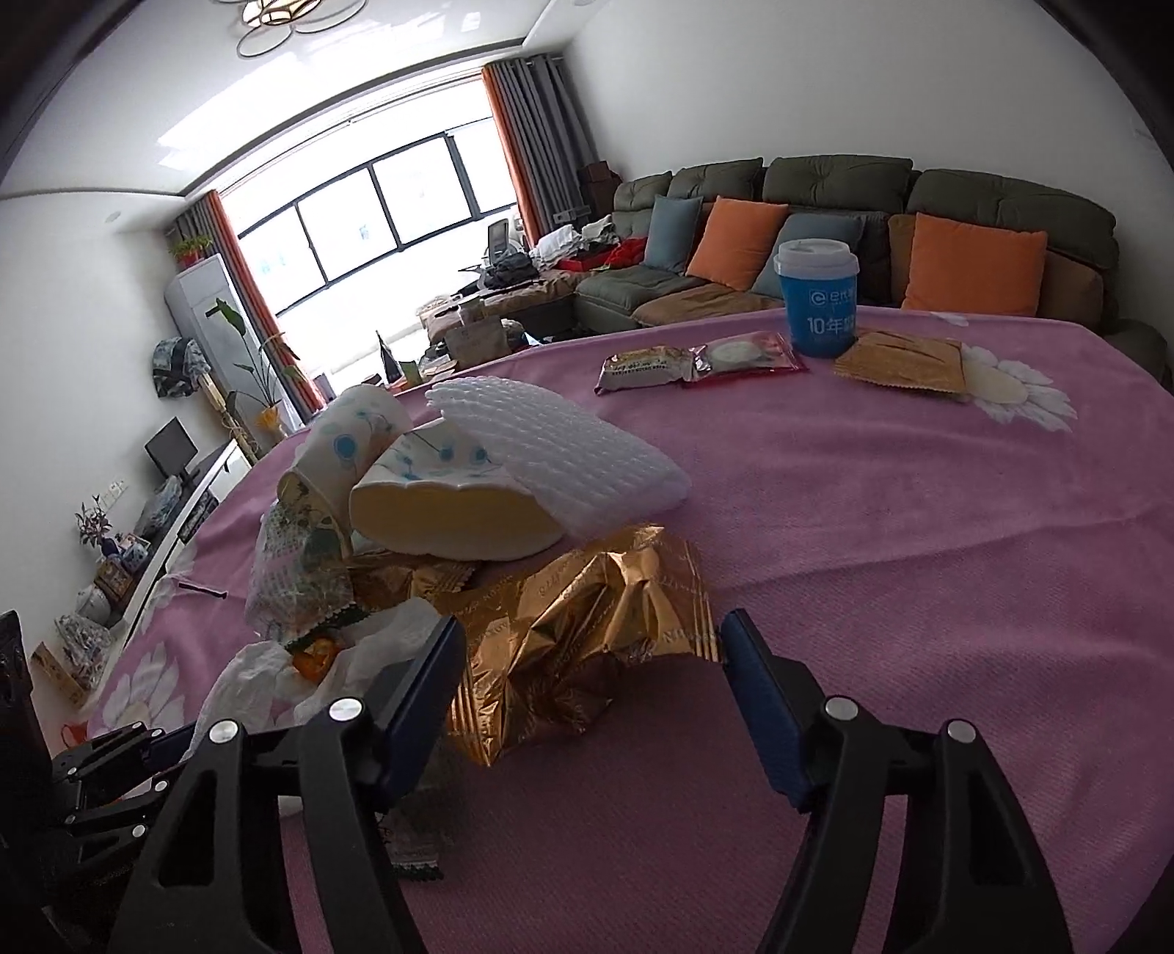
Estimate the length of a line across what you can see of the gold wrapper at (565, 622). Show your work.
Actual span ≈ 4.7 cm
Endpoints: (546, 566), (598, 715)
Apparent span = sqrt((598 - 546)^2 + (715 - 566)^2) = 158 px
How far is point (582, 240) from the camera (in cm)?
243.7
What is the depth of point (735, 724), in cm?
11.4
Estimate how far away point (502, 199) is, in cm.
391.9
